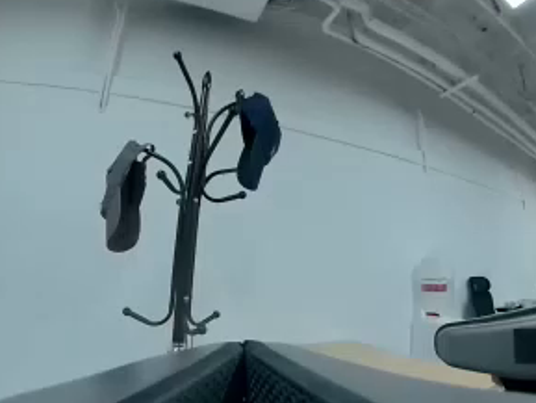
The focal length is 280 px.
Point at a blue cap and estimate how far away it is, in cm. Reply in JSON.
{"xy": [253, 142], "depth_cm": 75.2}
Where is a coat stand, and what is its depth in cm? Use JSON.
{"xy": [188, 201], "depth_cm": 73.0}
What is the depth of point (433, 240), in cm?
231.7
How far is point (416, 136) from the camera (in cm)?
253.2
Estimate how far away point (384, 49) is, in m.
1.968
